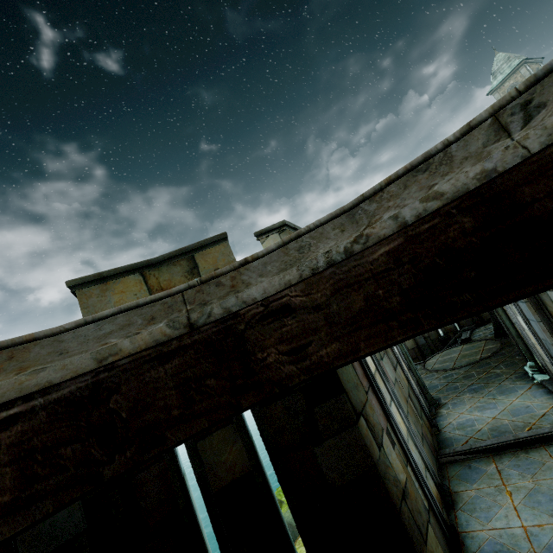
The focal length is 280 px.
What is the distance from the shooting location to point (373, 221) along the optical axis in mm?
1235

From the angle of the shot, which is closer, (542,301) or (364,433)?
(364,433)

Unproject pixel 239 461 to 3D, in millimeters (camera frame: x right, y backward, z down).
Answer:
(-472, -3555, 2383)

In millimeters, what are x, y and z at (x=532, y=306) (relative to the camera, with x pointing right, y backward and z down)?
(5165, -5574, 601)

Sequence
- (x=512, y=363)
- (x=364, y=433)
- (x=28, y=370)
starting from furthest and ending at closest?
(x=512, y=363), (x=364, y=433), (x=28, y=370)

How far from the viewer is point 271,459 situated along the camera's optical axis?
3.61 m

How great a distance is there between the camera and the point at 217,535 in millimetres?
3279

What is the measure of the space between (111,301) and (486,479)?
7.44 m

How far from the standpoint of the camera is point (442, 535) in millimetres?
4211

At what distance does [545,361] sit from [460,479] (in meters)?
4.11

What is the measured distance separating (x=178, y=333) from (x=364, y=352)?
82cm

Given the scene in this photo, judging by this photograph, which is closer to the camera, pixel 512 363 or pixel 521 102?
pixel 521 102

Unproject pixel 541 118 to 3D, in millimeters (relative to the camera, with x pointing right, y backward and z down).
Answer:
(865, -903, -515)

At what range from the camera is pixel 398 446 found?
4465 mm

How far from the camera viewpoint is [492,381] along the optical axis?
9.00 meters

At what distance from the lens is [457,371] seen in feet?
36.1

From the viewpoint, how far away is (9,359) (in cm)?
109

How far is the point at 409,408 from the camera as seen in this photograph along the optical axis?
638cm

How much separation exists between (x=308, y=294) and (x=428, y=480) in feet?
18.7

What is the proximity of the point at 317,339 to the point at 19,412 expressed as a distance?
1166mm

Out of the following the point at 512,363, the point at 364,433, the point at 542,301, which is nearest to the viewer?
the point at 364,433

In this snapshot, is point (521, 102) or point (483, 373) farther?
point (483, 373)

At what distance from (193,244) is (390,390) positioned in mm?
4664
